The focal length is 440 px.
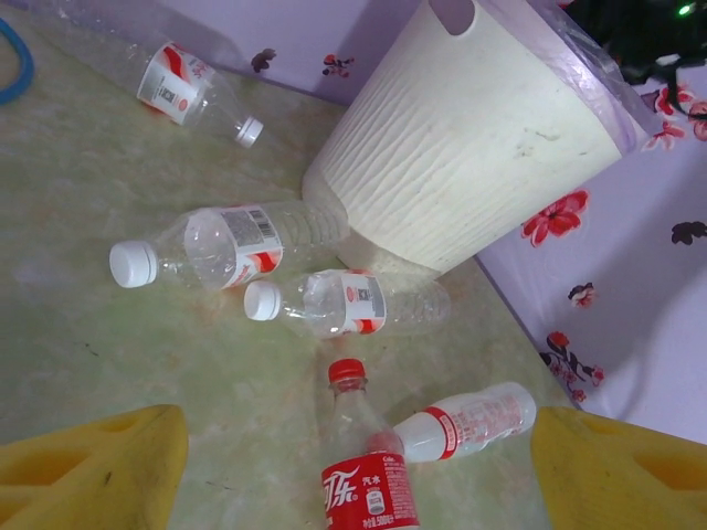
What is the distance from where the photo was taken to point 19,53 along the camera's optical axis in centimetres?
38.1

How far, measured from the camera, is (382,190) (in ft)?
1.468

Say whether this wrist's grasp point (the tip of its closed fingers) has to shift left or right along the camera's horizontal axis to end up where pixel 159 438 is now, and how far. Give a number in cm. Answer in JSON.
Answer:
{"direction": "left", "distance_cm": 3.8}

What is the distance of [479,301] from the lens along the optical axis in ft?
2.191

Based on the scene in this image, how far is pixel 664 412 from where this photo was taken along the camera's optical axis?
634 mm

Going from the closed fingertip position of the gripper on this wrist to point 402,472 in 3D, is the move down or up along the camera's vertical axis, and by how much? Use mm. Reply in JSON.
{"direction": "down", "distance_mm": 114}

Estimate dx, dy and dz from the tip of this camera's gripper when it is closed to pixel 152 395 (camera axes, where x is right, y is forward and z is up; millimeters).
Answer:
(-134, 191, -57)

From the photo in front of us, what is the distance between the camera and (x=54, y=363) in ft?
0.857

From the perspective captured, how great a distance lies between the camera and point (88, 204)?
0.340 meters

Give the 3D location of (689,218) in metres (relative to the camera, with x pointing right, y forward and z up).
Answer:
(0.469, 0.598, 0.065)

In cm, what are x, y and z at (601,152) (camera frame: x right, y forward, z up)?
(21.9, 38.1, 9.9)

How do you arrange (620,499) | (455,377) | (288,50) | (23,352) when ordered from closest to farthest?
(620,499)
(23,352)
(455,377)
(288,50)

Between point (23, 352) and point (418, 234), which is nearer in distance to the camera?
point (23, 352)

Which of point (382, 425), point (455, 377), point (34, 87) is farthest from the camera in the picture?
point (455, 377)

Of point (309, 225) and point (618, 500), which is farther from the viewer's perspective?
point (309, 225)

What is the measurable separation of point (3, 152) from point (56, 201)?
5.1 centimetres

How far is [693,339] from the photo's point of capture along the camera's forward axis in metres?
0.606

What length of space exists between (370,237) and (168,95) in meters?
0.252

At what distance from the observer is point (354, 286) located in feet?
1.272

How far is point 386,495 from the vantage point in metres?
0.279

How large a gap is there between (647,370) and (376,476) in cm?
55.6

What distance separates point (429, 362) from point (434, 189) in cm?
20.0

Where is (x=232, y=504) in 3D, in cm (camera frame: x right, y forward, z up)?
(-7.8, 27.8, -15.4)

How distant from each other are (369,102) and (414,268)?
19.0 cm

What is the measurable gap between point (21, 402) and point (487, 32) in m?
0.402

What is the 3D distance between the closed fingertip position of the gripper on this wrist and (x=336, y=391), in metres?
0.264

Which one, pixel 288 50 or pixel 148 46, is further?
pixel 288 50
